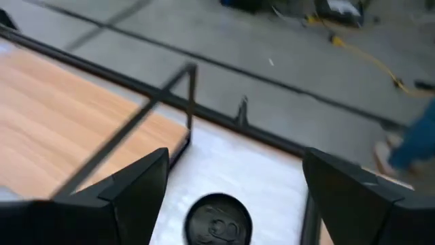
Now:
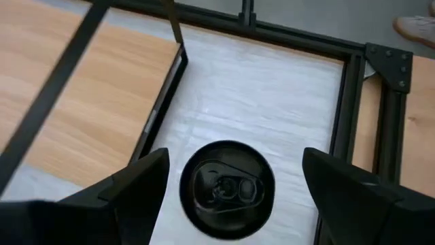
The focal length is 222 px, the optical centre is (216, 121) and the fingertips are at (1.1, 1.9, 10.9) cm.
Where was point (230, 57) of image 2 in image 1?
[224, 146]
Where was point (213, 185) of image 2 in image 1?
[207, 224]
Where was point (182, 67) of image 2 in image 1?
[184, 148]
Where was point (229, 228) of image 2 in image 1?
out of view
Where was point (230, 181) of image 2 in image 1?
[220, 223]
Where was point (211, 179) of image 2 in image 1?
[206, 219]
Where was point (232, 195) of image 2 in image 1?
[221, 234]
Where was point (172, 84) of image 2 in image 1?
[174, 159]
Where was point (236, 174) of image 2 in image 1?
[225, 218]
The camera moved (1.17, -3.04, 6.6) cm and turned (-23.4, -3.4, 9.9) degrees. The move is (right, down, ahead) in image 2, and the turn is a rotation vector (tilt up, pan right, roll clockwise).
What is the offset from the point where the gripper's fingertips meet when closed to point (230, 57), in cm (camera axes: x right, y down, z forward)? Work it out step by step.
Same point in image 1: (224, 146)
Lens distortion: small
Without the rotation = (224, 146) rotated by (23.4, 3.4, -9.9) degrees = (234, 51)
Parallax in y = 51 − 57 = -6 px, too small to triangulate
Depth by eye ≈ 31.7 cm
Right of the camera = (x − centre x) × depth / focal length = (230 − 216) × 31.7 / 222 = 2.0 cm
Down from the camera = (y − centre y) × depth / focal length = (57 − 121) × 31.7 / 222 = -9.1 cm
From the fingertips = (right, down, depth) − fingertips = (2.0, -9.1, 31.7) − (1.1, 1.9, 10.9) = (0.9, -11.0, 20.8) cm
Between the fingers? no
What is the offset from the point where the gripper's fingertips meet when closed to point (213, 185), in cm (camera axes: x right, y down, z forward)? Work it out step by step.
Same point in image 1: (207, 224)
Lens distortion: small
Without the rotation = (207, 224) rotated by (23.4, 3.4, -9.9) degrees = (229, 126)
Parallax in y = 126 − 185 = -59 px
Pixels from centre = 126 − 121 = 5 px
Depth = (focal length × move down − pixels from centre × move ahead) / parallax = (222 × (-3.04) − 5 × 6.6) / (-59) = (-674.88 − 33) / (-59) = -707.88 / (-59) = 12.0 cm
Right of the camera = (x − centre x) × depth / focal length = (213 − 216) × 12.0 / 222 = -0.2 cm
Down from the camera = (y − centre y) × depth / focal length = (185 − 121) × 12.0 / 222 = 3.5 cm
From the fingertips = (right, down, depth) − fingertips = (-0.2, 3.5, 12.0) − (1.1, 1.9, 10.9) = (-1.3, 1.6, 1.1) cm
Between the fingers? no
